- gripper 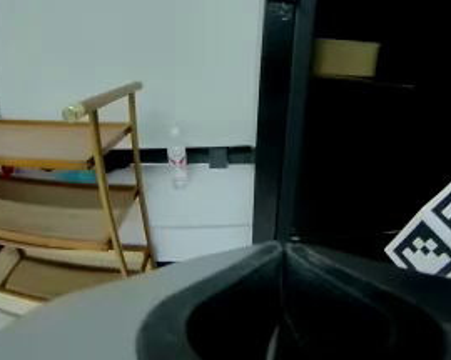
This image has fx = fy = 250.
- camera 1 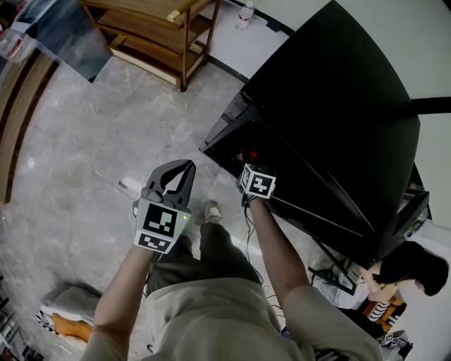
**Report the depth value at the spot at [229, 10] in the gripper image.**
75.7 cm

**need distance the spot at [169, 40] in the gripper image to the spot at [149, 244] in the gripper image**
74.7 cm

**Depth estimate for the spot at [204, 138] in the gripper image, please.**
99.8 cm

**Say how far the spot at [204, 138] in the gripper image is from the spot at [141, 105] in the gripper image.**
27.2 cm

